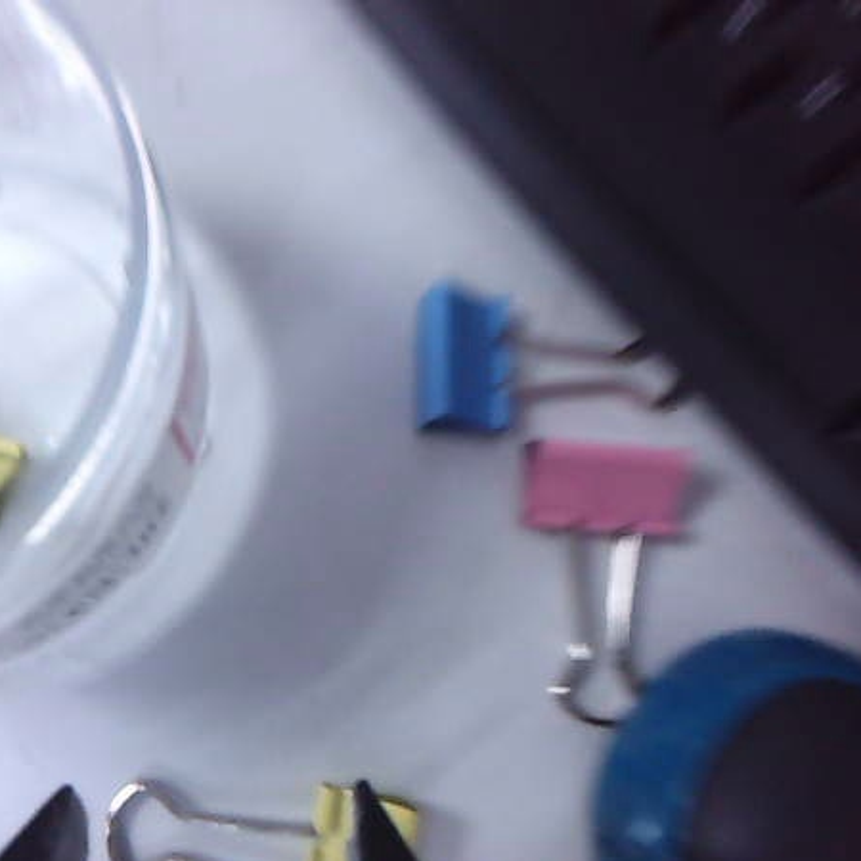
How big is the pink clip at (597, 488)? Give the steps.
Actual size ~ 2.8 cm
Edge pixels: (524, 483), (684, 494)
Size in pixels = sqrt((684 - 524)**2 + (494 - 483)**2) = 160 px
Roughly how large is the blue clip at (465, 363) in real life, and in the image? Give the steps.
Actual size ~ 2.6 cm
Edge pixels: (465, 289), (465, 429)
Size in pixels = 429 - 289 = 140 px
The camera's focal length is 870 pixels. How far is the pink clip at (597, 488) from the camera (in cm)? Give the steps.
Depth = focal length * actual size / size in pixels = 870 * 2.8 / 160 = 15.2 cm
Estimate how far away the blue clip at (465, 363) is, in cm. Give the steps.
Depth = focal length * actual size / size in pixels = 870 * 2.6 / 140 = 16.2 cm
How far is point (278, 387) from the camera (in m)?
0.16
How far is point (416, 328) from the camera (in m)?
0.17
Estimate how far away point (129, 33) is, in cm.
17.8
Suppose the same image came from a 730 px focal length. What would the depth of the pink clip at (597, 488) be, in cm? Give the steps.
Depth = focal length * actual size / size in pixels = 730 * 2.8 / 160 = 12.8 cm
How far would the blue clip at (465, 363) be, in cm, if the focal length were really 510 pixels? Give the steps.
Depth = focal length * actual size / size in pixels = 510 * 2.6 / 140 = 9.5 cm
